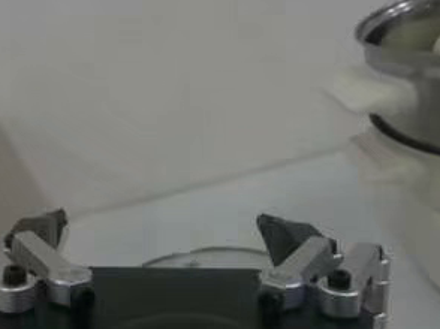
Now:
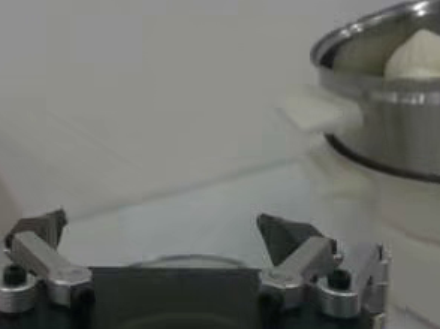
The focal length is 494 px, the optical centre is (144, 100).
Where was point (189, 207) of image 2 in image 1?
[221, 198]
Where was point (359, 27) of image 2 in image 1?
[407, 6]
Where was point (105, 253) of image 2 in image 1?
[134, 245]
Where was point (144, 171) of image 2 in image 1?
[174, 161]
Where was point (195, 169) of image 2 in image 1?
[226, 160]
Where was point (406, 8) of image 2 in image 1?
out of view
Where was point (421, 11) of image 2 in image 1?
out of view
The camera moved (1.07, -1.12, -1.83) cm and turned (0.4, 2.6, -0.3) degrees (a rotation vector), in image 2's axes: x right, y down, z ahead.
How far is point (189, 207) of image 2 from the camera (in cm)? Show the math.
Match in image 1: (221, 198)
Lens distortion: small
Corrected for the turn = (221, 198) rotated by (-0.4, -2.6, 0.3) degrees = (198, 201)
Disparity in x = 198 - 189 = 9 px, too small to triangulate
Estimated depth ≈ 70.3 cm
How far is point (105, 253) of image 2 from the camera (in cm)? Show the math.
Match in image 1: (134, 245)
Lens distortion: small
Corrected for the turn = (134, 245) rotated by (-0.4, -2.6, 0.3) degrees = (111, 249)
Disparity in x = 111 - 105 = 6 px, too small to triangulate
Estimated depth ≈ 65.5 cm
